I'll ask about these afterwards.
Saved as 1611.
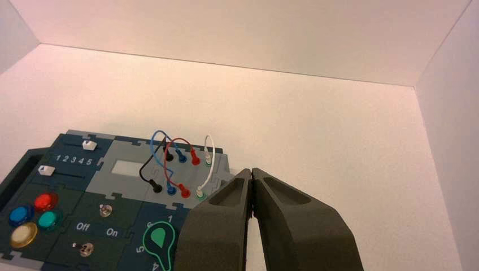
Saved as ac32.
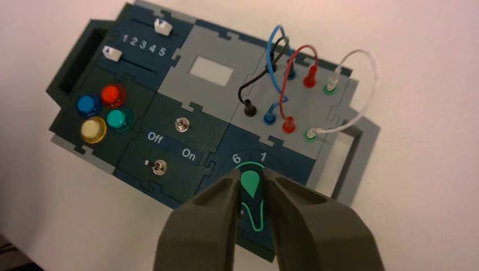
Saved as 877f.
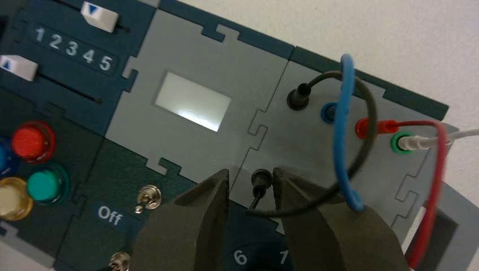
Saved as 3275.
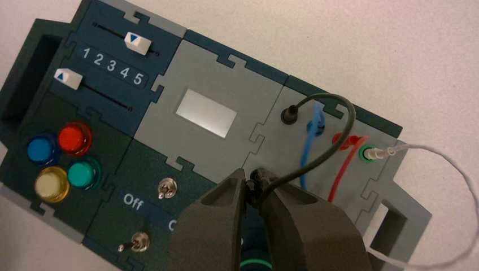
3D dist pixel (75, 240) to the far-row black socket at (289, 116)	0.219 metres
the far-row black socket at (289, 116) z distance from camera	0.187 metres
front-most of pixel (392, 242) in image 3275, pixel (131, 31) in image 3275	pixel (392, 242) in image 3275
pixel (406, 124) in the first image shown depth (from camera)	0.525 metres
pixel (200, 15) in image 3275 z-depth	0.290 metres
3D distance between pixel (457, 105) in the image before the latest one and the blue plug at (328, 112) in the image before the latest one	0.077 metres
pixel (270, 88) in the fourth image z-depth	0.200 metres
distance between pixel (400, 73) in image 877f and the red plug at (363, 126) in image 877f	0.042 metres
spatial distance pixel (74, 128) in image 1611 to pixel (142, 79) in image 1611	0.198 metres
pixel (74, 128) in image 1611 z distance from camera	0.537 metres
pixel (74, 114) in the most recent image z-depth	0.221 metres
